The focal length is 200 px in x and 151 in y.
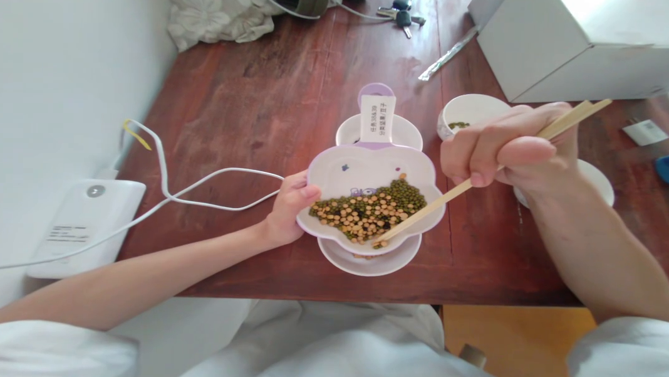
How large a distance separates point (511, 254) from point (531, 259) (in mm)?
31

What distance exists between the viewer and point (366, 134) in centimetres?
16.9

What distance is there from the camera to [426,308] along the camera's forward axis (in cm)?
40.7

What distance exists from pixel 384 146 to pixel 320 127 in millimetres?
188

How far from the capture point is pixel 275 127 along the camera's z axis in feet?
1.075

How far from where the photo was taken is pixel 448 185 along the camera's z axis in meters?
0.300

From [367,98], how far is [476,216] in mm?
277

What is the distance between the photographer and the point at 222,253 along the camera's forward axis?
23.3 centimetres

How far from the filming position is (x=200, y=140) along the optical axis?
0.320m

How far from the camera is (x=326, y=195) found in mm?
218

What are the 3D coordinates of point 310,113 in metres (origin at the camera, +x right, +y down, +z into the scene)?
(-0.040, -0.167, 0.335)

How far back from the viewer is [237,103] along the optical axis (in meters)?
0.339

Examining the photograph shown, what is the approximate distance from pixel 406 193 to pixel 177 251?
0.862 ft

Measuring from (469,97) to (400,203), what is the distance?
0.249 metres

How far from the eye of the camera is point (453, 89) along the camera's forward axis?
352 mm

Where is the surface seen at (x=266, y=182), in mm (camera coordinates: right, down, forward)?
(-98, -12, 299)

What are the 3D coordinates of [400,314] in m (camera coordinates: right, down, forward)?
(0.124, 0.310, 0.366)
